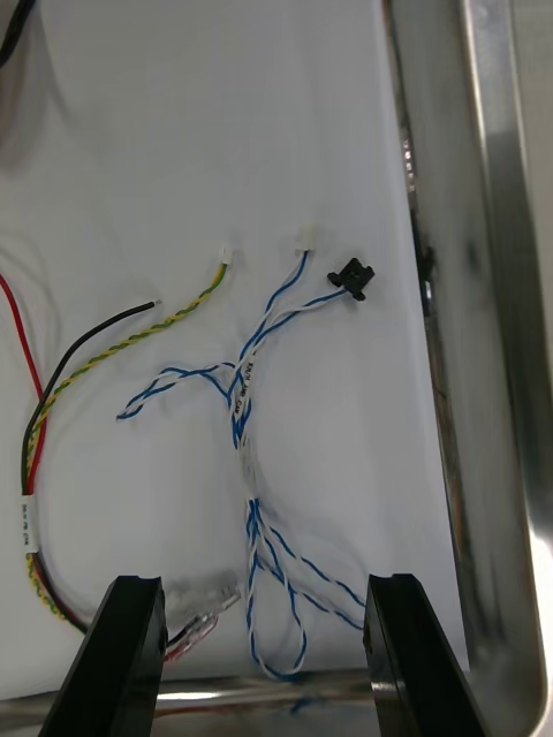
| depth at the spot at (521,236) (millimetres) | 112 |
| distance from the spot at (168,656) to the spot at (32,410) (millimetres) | 109 |
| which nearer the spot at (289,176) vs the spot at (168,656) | spot at (289,176) |
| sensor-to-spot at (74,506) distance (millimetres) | 170 |
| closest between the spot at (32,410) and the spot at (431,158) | spot at (431,158) |
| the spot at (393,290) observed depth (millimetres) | 145 |
